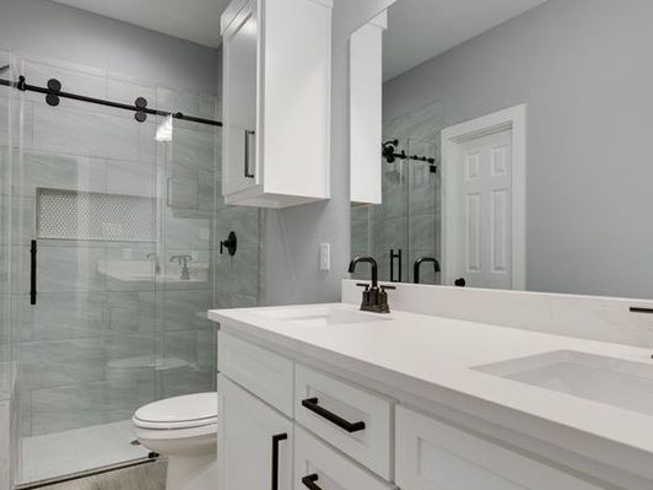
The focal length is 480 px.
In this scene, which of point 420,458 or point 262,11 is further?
point 262,11

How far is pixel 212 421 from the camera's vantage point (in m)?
1.94

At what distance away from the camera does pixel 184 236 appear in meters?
3.11

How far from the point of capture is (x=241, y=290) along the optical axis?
9.83 feet

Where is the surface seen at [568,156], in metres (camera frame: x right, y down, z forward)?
(0.57, -0.21, 1.08)

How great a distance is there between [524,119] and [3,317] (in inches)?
103

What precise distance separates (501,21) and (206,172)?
224cm

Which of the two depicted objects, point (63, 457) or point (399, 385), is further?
point (63, 457)

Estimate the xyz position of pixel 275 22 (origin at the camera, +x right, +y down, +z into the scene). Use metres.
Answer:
(-0.19, -0.87, 1.96)

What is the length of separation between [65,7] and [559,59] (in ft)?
9.91

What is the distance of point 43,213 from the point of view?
283cm

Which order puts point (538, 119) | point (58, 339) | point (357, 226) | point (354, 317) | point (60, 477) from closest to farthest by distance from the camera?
point (538, 119) < point (354, 317) < point (357, 226) < point (60, 477) < point (58, 339)

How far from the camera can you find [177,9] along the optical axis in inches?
120

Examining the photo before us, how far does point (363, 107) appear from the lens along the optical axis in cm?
188

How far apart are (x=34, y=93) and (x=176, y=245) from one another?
1.07 m

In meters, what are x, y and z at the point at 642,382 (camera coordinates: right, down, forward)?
(0.55, 0.24, 0.76)

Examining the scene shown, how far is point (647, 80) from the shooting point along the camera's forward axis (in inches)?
37.0

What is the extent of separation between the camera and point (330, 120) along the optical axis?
2069 millimetres

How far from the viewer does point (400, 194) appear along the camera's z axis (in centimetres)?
168

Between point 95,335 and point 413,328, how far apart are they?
92.9 inches

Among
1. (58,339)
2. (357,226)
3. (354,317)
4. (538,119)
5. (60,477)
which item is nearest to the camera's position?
(538,119)

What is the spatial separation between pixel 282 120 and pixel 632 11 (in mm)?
1277

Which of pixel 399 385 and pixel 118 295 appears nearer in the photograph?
pixel 399 385
